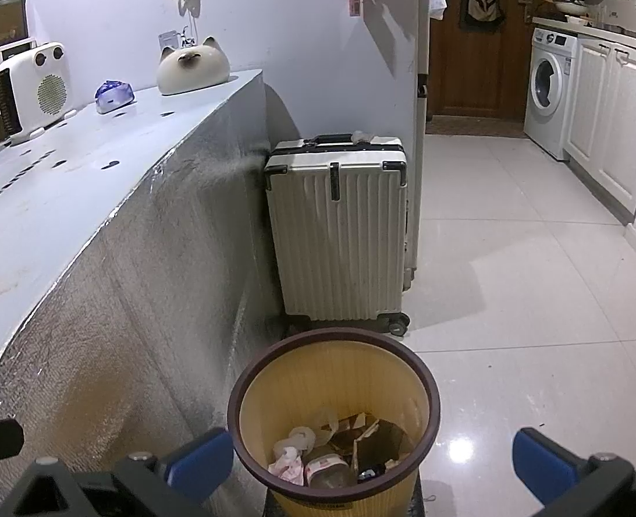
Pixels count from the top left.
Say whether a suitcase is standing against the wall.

Yes, a pale ribbed suitcase with dark corners stands upright by the wall.

Farther one, the tiled floor @ (542, 299) or the bin @ (335, 415)?

The tiled floor is the more distant one.

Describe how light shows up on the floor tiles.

The glossy tiles reflect the light, with a small bright glare spot at the lower right.

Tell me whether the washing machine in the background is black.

No, it's white.

